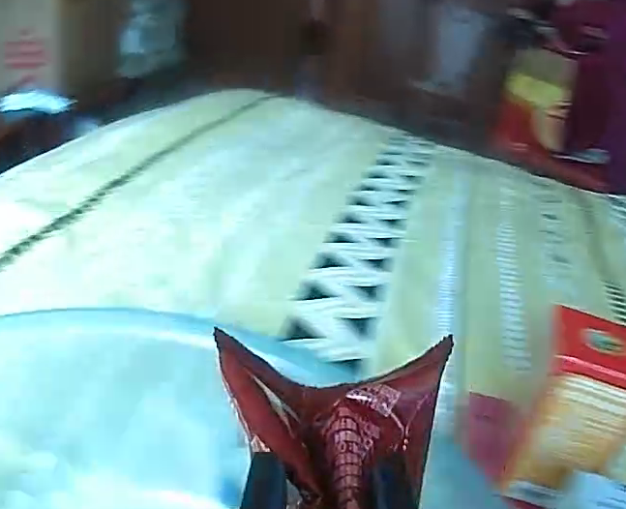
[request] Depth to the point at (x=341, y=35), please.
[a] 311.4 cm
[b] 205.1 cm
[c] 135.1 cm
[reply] b
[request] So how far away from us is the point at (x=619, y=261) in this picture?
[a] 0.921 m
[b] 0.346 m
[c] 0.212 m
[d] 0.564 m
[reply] a
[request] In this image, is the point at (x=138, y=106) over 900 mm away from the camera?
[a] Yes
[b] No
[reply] a
